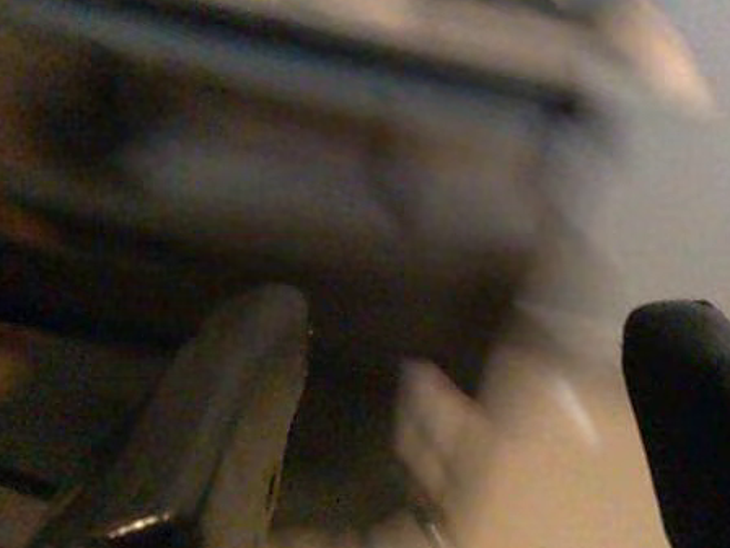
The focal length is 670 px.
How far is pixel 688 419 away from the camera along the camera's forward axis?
0.080m

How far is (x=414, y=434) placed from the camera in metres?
0.840

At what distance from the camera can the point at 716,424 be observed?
0.073 m

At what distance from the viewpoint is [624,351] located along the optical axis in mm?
99

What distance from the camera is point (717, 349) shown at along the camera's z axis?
0.076 metres

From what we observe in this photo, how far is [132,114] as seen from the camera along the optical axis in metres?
0.868
